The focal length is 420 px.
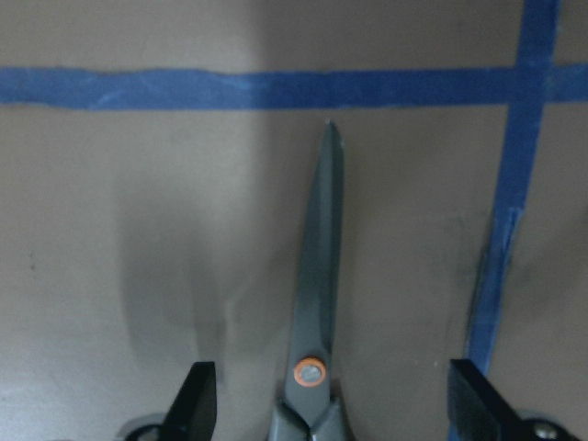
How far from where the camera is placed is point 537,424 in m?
0.11

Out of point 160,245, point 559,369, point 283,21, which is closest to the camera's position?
point 283,21

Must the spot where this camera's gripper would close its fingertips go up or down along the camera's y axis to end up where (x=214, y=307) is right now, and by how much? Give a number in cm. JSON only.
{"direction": "up", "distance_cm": 2.9}

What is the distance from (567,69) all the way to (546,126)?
0.02 metres

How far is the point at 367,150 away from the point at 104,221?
8.2 centimetres

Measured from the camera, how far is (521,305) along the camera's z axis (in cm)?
14.5

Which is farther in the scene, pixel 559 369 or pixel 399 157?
pixel 559 369

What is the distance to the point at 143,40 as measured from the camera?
111 millimetres

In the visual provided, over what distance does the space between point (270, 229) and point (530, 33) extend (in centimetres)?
9.0

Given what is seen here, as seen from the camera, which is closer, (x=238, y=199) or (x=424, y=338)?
(x=238, y=199)

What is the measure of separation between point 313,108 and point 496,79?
0.168 ft

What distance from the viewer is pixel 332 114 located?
0.12 metres

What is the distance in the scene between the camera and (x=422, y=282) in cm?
14.0

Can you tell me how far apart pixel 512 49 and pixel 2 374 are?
0.19 meters

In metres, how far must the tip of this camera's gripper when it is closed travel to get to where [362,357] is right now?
0.02

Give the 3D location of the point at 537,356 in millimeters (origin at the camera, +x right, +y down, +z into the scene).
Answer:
(87, 50, 153)

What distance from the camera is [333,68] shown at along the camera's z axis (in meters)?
0.12

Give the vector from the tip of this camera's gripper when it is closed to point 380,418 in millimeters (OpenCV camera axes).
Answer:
(20, 17, 1)

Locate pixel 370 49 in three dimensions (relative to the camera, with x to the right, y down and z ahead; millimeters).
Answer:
(19, -46, 114)

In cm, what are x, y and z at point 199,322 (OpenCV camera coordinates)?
(-3.3, 3.5, 14.3)

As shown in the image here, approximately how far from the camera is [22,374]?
149 mm

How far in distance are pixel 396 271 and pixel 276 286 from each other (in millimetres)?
40

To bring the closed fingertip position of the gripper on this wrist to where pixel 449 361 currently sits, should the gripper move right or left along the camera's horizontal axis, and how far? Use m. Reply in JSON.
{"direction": "right", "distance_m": 0.040}

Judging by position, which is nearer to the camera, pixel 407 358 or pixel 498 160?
pixel 498 160

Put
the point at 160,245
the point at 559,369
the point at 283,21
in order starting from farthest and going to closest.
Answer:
the point at 559,369
the point at 160,245
the point at 283,21

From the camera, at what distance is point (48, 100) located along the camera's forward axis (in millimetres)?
116

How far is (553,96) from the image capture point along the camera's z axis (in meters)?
0.12
